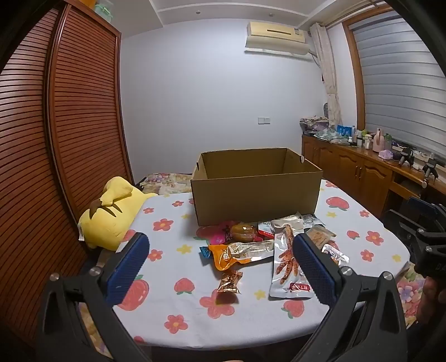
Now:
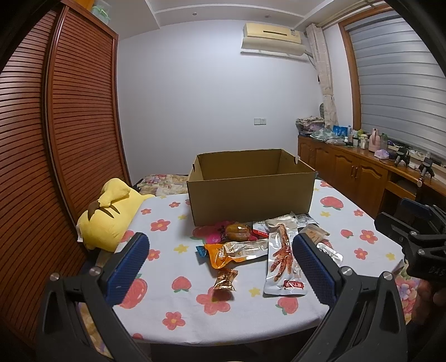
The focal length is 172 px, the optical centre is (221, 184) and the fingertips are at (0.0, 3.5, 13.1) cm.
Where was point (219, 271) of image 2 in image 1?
[223, 273]
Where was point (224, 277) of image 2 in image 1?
[228, 279]
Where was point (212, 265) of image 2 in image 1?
[216, 267]
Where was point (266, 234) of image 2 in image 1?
[271, 235]
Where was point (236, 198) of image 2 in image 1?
[241, 198]
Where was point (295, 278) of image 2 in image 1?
[301, 281]
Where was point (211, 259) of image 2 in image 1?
[215, 260]
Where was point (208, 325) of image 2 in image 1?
[211, 329]
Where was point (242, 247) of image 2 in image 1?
[247, 249]
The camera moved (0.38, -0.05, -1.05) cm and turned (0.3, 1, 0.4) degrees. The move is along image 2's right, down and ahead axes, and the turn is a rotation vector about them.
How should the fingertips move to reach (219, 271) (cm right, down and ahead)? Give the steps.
Match in image 1: (223, 273)
Lens distortion: small
Corrected for the turn = (223, 273) rotated by (-0.3, -1, -0.4) degrees = (221, 274)
Disparity in y = 274 - 271 = 3 px, too small to triangulate
Estimated depth ≈ 28.0 cm
Right of the camera ≈ -0.5 cm
Down from the camera ≈ 15.6 cm
From the fingertips = (right, down, depth) - fingertips = (-0.5, 15.6, 28.0) - (0.0, 3.5, 13.1) = (-0.5, 12.1, 14.9) cm
Between the fingers? no
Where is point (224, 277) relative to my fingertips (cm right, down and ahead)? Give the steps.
Match in image 1: (228, 279)
Lens distortion: too large to triangulate
Estimated depth ≈ 25.2 cm
Right of the camera ≈ 0.3 cm
Down from the camera ≈ 15.2 cm
From the fingertips = (right, down, depth) - fingertips = (0.3, 15.2, 25.2) - (0.0, 3.5, 13.1) = (0.3, 11.7, 12.1) cm
Between the fingers? no
